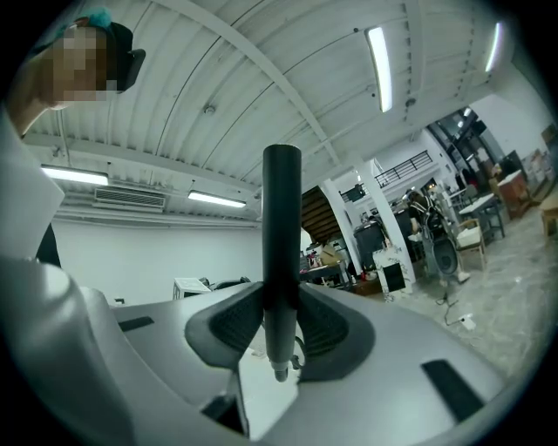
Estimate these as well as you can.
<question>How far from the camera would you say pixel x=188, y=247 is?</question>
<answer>2.56 meters</answer>
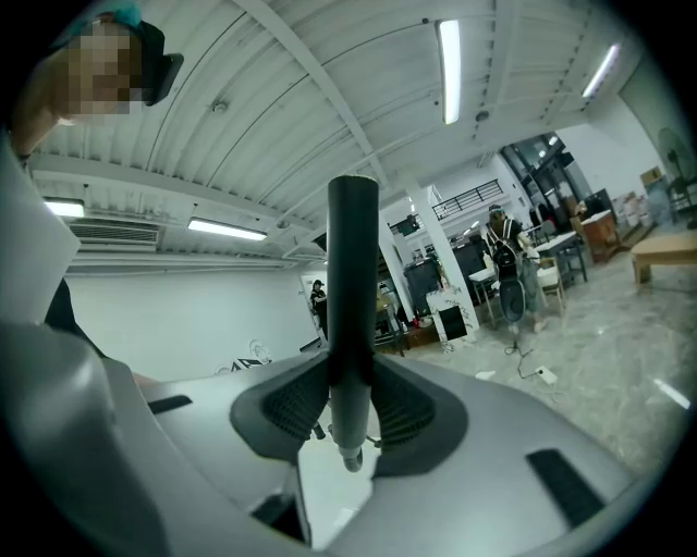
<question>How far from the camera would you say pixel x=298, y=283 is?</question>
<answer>4.55 meters</answer>
